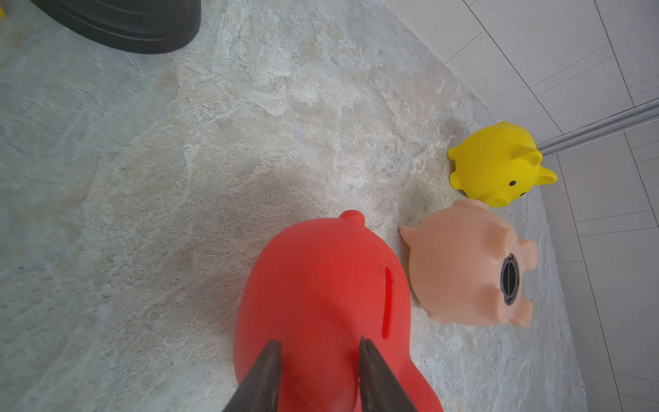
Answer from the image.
At what distance from the camera does the spot at column 186, row 165 appear in m? A rough figure will do.

0.17 m

At what distance from the camera does the spot at column 319, row 353 appear in m? A rough figure will do.

0.09 m

At what distance from the camera does the spot at column 65, row 242 appear in m? A rough figure will do.

0.12 m

At what distance from the camera does the spot at column 96, row 313 appear in m? A rough figure will do.

0.13 m

At what distance from the camera does the spot at column 46, row 16 appear in m? A rough figure will do.

0.14 m

At what distance from the camera does the spot at column 511, row 107 appear in m? A rough figure will do.

0.58 m

